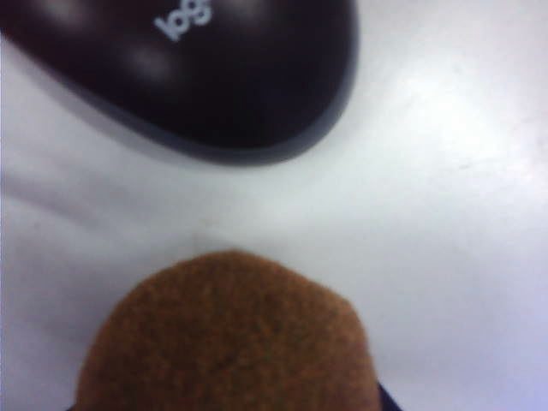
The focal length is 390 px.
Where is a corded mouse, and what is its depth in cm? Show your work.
Location: (244, 79)
Edge pixels: (63, 79), (350, 79)
Span in pixels = 350 - 63 = 287 px
Physical span ≈ 5.3 cm
Distance = focal length · physical span / span in pixels = 390 · 5.3 / 287 = 7.2 cm
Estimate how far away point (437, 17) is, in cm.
9.2
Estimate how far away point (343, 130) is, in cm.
9.6
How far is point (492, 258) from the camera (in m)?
0.098
